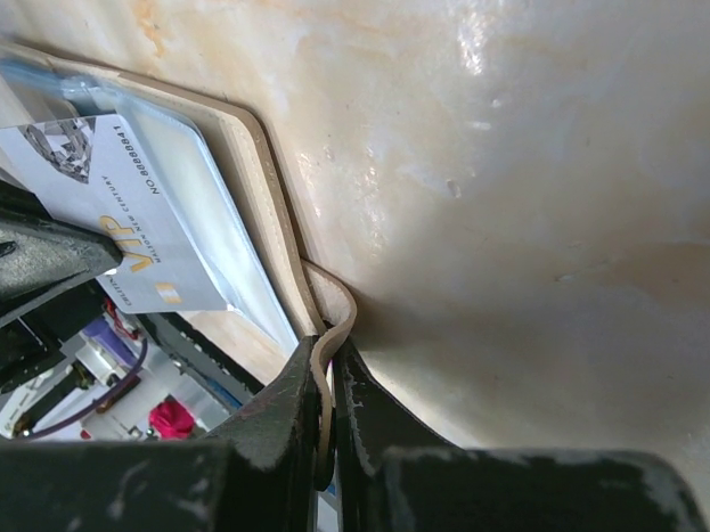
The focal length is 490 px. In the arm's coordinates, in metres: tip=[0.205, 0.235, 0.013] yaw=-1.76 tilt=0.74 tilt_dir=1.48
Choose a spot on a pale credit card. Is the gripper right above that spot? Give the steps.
Pale credit card: pixel (78, 158)
Going straight down, the gripper lands at: (336, 337)
Offset right in the picture ~ -0.090 m
Offset up in the picture ~ 0.032 m
Picture right, in the arm's axes = (cos(yaw), sin(yaw)) = (cos(-1.76), sin(-1.76)) = (-0.188, -0.982)
Picture up, in the arm's axes = (-sin(yaw), cos(yaw)) = (0.982, -0.188)
Move = offset right * picture right + offset up * picture up = -0.090 * (-0.188, -0.982) + 0.032 * (0.982, -0.188) = (0.048, 0.082) m
Target = tip + move = (0.205, 0.235) + (0.048, 0.082) = (0.253, 0.317) m
Distance to move = sqrt(0.048**2 + 0.082**2) = 0.095 m
Lined up (within 0.02 m)? 0.095 >= 0.02, so no
